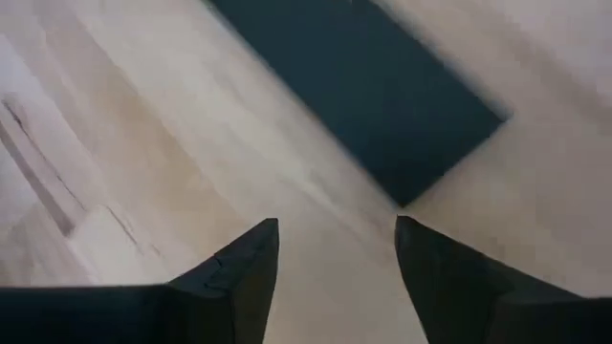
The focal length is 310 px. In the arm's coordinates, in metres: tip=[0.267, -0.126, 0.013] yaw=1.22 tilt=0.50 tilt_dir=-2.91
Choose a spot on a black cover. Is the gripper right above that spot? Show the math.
Black cover: pixel (408, 119)
Where the gripper would land: (346, 221)
Offset right in the image ~ 0.026 m
Offset up in the image ~ 0.040 m
Image right, in the arm's axes = (cos(yaw), sin(yaw)) = (cos(1.22), sin(1.22)) = (0.344, 0.939)
Image up, in the arm's axes = (-sin(yaw), cos(yaw)) = (-0.939, 0.344)
Move = offset right * image right + offset up * image up = 0.026 * (0.344, 0.939) + 0.040 * (-0.939, 0.344) = (-0.029, 0.038) m
Goal = tip + move = (0.267, -0.126) + (-0.029, 0.038) = (0.238, -0.088) m
Length of the move = sqrt((-0.029)**2 + 0.038**2) = 0.048 m
Lined up (within 0.02 m)? 0.048 >= 0.02, so no
